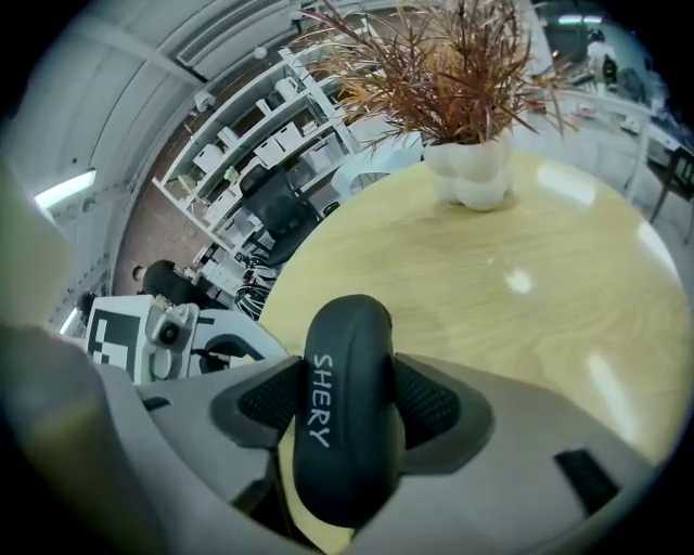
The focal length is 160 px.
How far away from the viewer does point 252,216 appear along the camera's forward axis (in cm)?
171.6

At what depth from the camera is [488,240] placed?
0.131 m

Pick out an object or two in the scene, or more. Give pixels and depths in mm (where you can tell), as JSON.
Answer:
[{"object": "white pot", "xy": [473, 164], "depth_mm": 113}, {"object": "black glasses case", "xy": [345, 336]}, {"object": "round wooden table", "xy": [499, 282], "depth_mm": 107}]

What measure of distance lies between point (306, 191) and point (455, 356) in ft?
7.909

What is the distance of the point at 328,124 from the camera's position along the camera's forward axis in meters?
1.349

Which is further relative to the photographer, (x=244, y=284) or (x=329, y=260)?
(x=244, y=284)

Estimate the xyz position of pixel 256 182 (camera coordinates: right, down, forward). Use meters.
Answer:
(-0.846, -0.860, 1.301)

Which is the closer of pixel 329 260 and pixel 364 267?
pixel 364 267

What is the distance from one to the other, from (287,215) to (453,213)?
1569 millimetres

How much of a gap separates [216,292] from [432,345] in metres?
3.274

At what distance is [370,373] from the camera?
0.075 metres

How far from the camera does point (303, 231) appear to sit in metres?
1.261

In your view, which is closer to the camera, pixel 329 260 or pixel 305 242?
pixel 329 260

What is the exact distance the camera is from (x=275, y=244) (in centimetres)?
145.9

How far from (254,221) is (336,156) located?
48.20 inches

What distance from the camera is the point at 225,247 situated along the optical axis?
181.9cm

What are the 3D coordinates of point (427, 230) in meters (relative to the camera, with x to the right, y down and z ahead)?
(0.099, -0.054, 0.184)

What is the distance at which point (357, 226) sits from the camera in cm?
28.1
